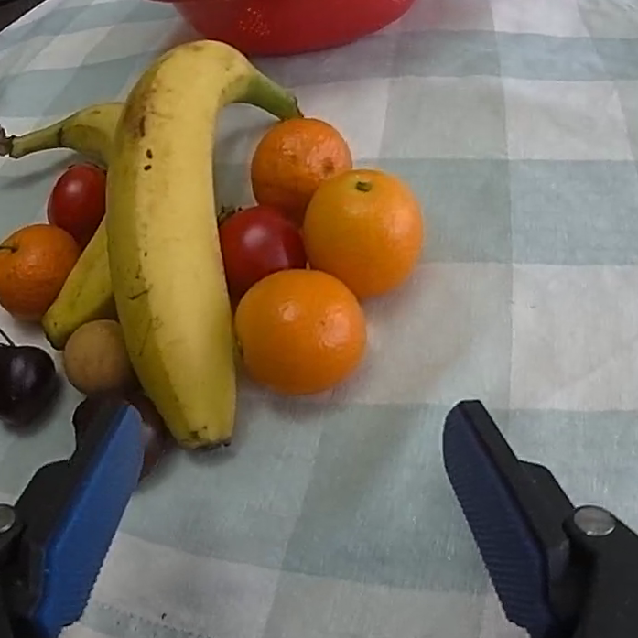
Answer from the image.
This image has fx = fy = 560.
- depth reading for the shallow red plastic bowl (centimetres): 23.3
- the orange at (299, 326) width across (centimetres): 3.5
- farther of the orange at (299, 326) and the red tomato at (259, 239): red tomato
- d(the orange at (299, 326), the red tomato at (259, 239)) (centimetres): 4.1
